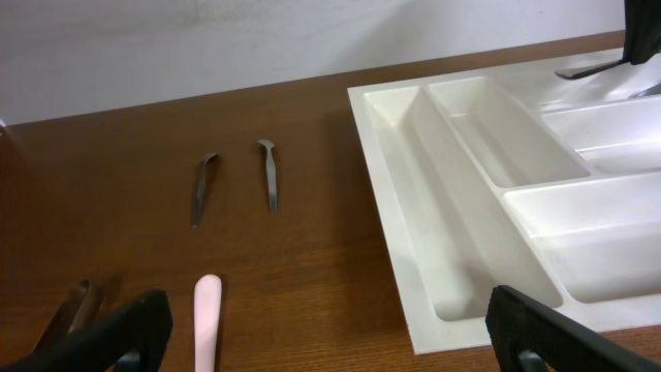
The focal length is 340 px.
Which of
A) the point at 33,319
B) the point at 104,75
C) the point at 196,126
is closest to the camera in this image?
the point at 33,319

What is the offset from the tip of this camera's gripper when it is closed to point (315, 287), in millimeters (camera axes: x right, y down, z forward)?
(-12, 48, 175)

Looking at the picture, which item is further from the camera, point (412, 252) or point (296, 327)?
point (296, 327)

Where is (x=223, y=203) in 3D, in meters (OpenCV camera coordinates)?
(-0.117, 0.017, 0.362)

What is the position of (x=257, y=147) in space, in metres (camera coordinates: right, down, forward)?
(-0.097, -0.052, 0.438)

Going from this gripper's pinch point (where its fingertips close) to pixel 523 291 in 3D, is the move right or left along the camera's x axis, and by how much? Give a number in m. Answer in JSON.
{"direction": "right", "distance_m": 0.127}

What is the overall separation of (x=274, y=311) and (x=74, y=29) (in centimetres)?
54.4

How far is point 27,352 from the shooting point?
258 millimetres

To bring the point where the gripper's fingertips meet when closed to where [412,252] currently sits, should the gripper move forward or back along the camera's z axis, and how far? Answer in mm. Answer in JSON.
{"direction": "forward", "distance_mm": 123}

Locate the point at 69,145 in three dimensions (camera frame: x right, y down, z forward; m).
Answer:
(-0.402, -0.064, 0.509)

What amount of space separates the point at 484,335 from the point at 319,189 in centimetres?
22.1

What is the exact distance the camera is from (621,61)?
352 mm

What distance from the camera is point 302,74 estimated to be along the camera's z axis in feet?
1.93

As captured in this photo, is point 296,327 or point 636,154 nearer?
point 296,327

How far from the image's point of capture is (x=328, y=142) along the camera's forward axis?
0.43 metres

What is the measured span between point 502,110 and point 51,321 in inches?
18.35

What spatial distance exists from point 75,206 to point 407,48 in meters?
0.54

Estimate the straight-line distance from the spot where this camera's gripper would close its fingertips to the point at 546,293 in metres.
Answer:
0.17

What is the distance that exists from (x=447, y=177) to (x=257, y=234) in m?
0.20

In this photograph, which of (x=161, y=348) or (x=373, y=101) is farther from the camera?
(x=373, y=101)

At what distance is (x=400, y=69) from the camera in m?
0.57

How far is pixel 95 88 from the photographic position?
1.843ft

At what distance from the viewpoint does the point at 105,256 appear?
32.3cm

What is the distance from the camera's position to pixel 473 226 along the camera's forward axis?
0.937 feet

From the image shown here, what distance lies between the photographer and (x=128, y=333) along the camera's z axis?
0.08m

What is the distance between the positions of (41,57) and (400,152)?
0.58m

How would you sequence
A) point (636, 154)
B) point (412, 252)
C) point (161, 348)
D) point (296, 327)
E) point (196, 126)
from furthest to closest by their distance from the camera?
point (196, 126) → point (636, 154) → point (296, 327) → point (412, 252) → point (161, 348)
